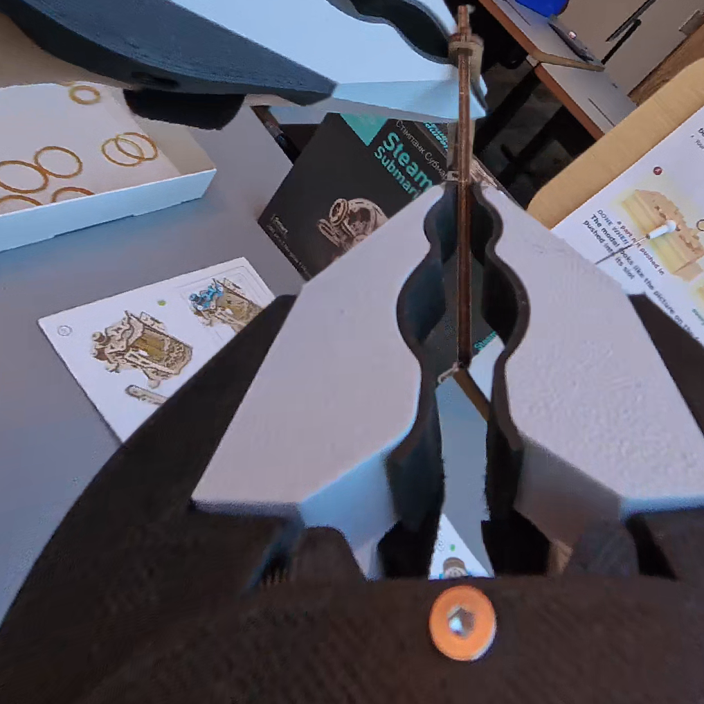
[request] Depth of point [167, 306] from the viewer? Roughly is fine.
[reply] 16in, roughly.
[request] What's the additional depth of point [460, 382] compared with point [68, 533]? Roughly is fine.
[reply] About 17in.
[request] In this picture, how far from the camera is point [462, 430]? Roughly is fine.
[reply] Around 19in.
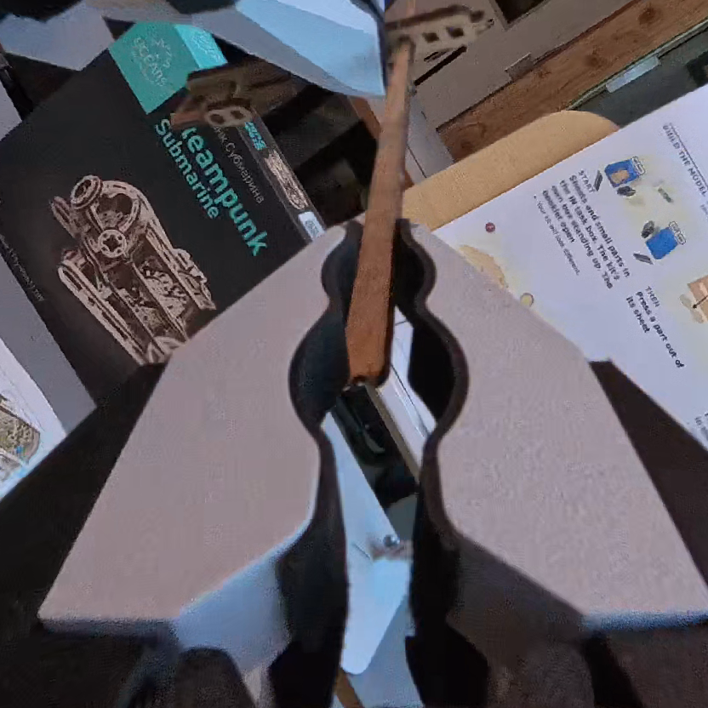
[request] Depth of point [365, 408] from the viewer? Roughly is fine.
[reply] 41in, roughly.
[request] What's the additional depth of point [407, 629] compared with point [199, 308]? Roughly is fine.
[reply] About 9in.
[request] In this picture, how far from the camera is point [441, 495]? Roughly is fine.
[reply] Around 3in.
